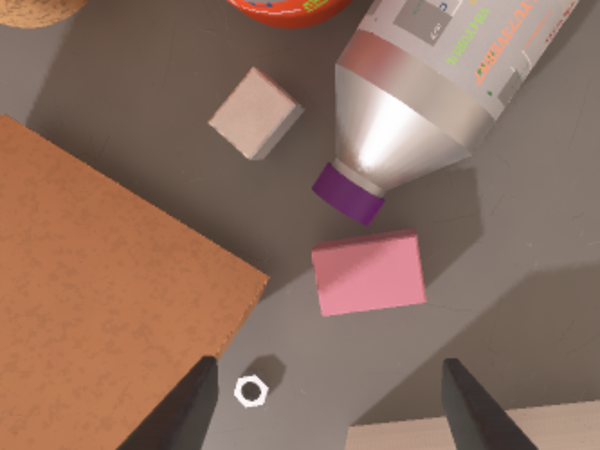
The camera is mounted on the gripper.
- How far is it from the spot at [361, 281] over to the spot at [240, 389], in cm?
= 9.0
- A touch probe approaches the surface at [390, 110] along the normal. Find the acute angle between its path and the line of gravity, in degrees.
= 34
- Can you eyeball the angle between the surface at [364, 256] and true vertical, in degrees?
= 90
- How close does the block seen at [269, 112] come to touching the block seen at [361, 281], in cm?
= 4.9
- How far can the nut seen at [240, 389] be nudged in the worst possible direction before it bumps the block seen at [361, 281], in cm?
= 5.2
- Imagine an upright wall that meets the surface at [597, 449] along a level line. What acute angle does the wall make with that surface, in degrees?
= 0
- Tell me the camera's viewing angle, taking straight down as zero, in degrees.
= 12
